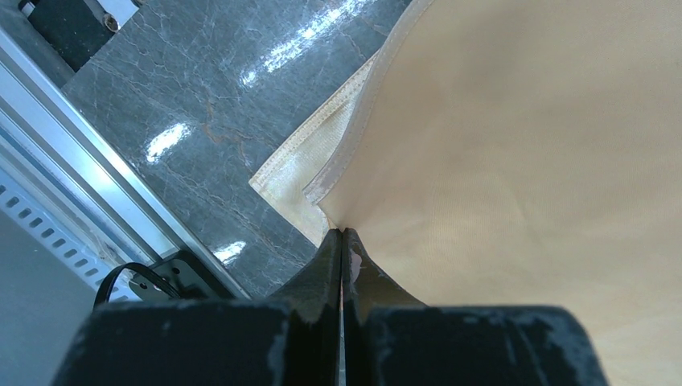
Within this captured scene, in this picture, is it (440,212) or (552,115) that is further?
(440,212)

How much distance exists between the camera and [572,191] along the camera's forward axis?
0.190 meters

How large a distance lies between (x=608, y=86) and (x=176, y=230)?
0.274 m

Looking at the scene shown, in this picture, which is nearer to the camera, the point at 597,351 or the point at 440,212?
the point at 440,212

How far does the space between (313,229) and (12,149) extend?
0.211m

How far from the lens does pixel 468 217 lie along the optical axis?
20.9 cm

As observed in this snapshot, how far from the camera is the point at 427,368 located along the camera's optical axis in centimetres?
3.0

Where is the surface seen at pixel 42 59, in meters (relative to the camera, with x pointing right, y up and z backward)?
(-0.184, 0.081, -0.208)

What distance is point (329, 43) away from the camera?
6.82 inches

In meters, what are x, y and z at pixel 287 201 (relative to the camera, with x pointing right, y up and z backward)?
(-0.038, -0.005, -0.223)

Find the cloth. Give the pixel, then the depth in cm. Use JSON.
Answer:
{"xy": [522, 145], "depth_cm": 18.1}

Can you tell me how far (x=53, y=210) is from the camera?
257 millimetres

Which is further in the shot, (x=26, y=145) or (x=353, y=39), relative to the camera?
(x=26, y=145)

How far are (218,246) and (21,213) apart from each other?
159mm

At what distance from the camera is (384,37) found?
16.8 centimetres

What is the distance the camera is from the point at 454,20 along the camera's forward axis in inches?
6.15

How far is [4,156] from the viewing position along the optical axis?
23.9 cm

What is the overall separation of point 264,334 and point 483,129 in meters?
0.175
